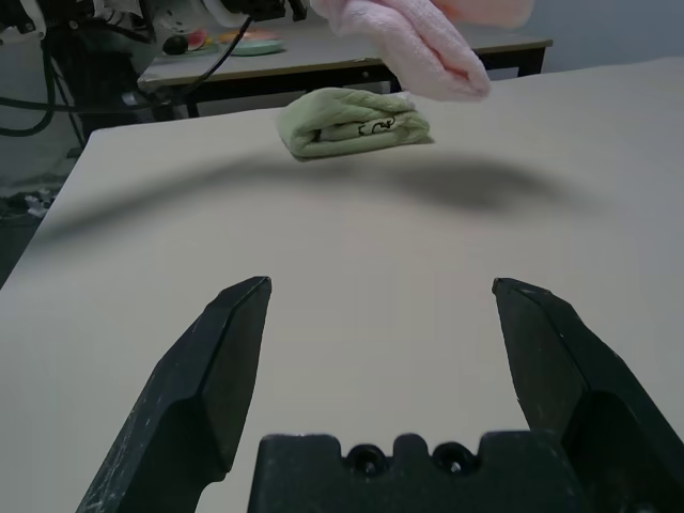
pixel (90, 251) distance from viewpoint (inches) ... 12.7
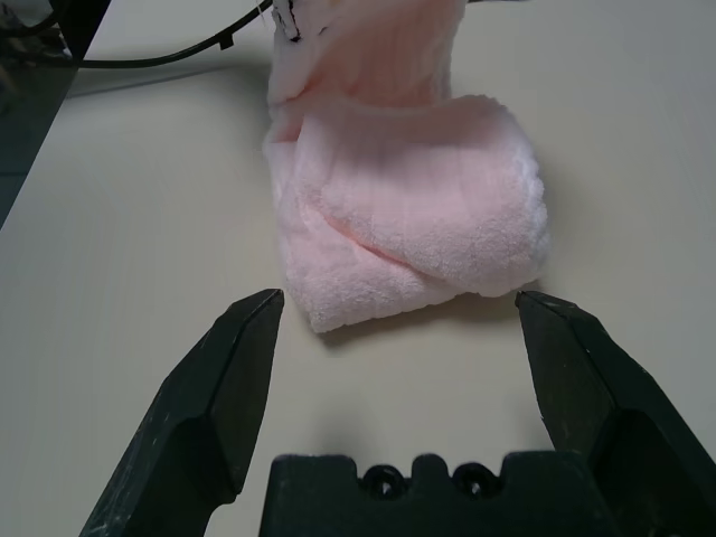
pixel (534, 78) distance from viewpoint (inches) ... 12.9
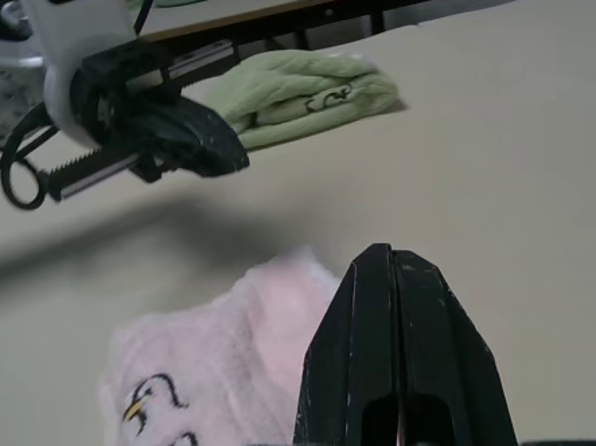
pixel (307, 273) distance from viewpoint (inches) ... 10.3
